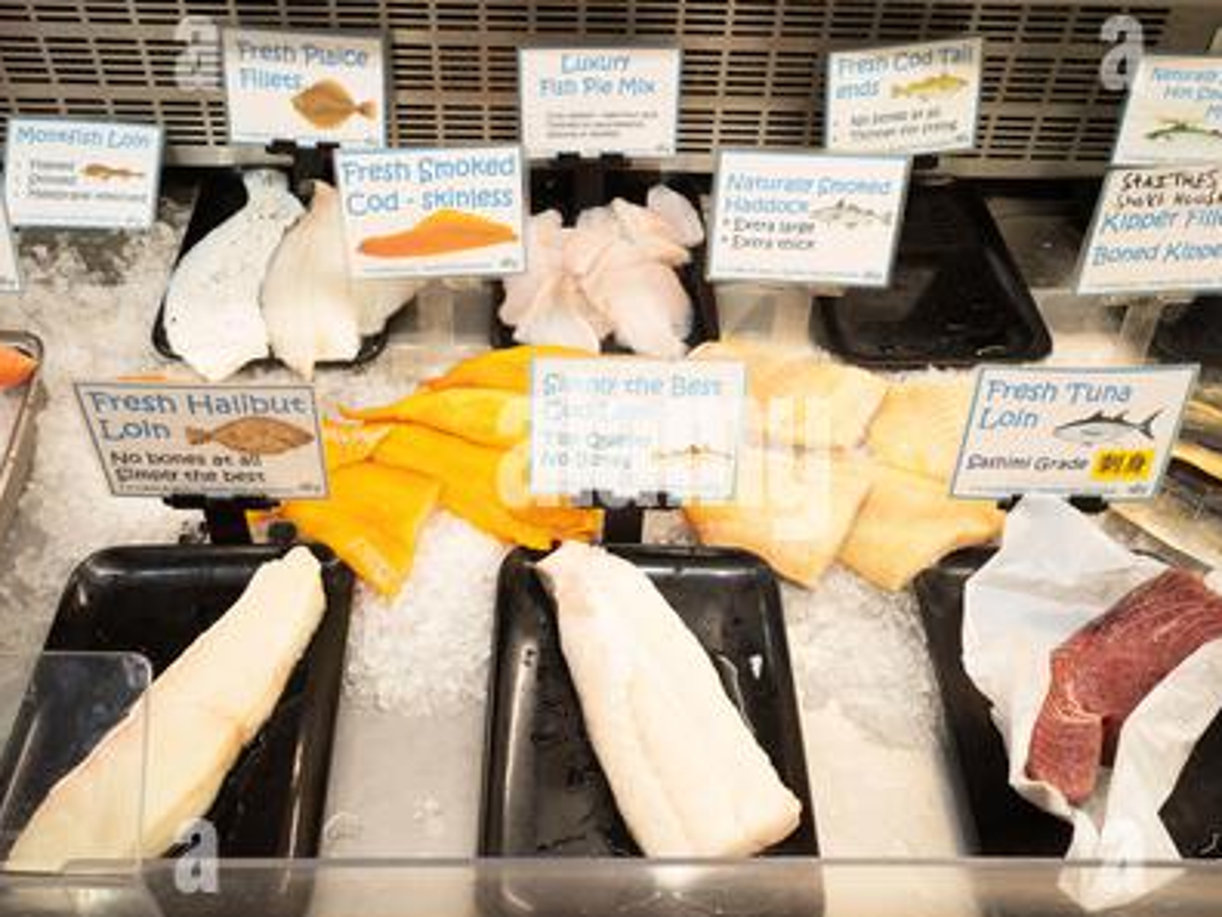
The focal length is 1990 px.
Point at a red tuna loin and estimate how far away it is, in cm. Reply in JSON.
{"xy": [1118, 674], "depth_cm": 122.6}
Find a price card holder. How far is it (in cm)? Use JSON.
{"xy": [208, 446], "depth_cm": 122.9}
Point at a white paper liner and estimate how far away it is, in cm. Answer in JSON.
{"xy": [1155, 733], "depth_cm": 120.1}
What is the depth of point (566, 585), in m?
1.271
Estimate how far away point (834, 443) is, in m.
1.391
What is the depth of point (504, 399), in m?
1.361
